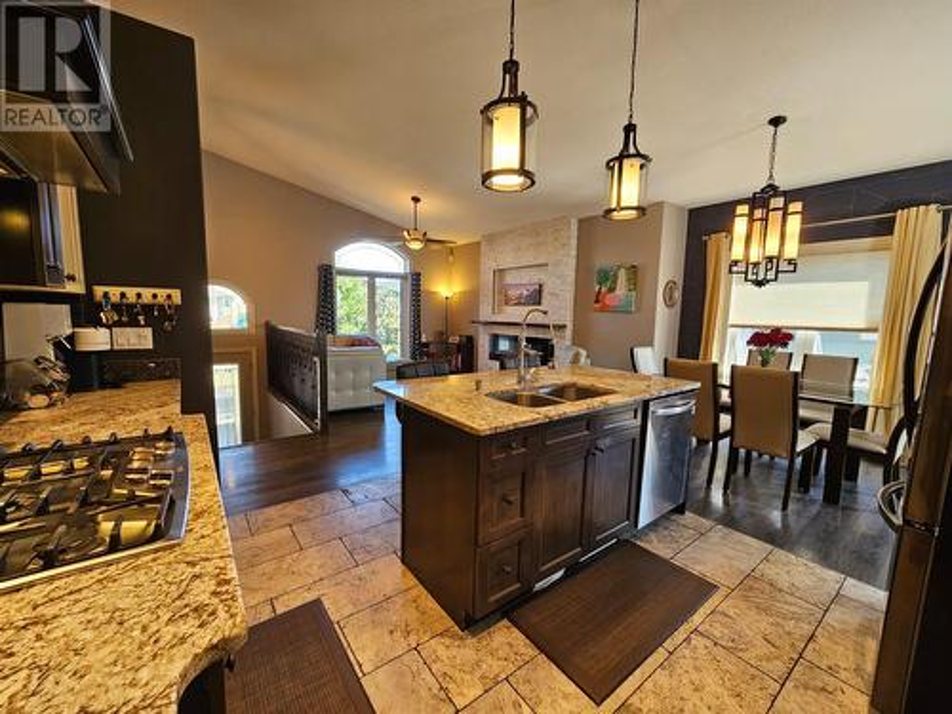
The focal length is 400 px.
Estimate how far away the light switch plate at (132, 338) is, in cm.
208.6
